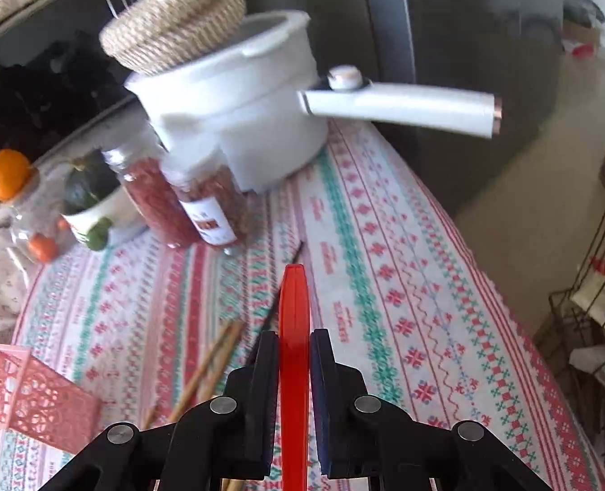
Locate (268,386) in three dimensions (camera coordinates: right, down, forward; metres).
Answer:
(-0.009, 0.040, 0.087)

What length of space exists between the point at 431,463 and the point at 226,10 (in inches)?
14.81

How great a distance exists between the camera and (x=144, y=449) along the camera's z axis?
2.47 inches

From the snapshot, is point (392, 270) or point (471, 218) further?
point (471, 218)

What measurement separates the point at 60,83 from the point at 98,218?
285 millimetres

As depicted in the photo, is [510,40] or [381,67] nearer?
[381,67]

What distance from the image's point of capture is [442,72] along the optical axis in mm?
440

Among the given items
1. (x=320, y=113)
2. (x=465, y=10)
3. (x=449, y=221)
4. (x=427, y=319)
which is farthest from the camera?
(x=465, y=10)

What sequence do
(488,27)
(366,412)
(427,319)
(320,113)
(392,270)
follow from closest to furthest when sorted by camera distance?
(366,412)
(427,319)
(392,270)
(320,113)
(488,27)

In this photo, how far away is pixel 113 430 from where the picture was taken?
0.062m

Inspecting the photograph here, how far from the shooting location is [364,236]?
1.076 feet

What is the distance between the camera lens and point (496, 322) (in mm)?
229

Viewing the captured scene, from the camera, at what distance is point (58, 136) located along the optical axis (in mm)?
438

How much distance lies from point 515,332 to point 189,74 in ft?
1.219

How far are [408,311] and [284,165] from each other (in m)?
0.226

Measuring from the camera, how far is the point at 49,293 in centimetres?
37.9

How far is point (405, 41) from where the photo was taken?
378mm

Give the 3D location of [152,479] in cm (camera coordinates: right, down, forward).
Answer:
(-3.6, 5.7, 6.0)

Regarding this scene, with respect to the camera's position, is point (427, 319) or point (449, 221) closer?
point (427, 319)

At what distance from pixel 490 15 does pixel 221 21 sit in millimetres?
515

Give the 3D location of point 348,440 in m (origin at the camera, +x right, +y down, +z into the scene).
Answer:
(0.011, 0.047, 0.069)

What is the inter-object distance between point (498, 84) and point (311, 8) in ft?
1.392

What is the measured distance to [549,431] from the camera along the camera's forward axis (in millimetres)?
157
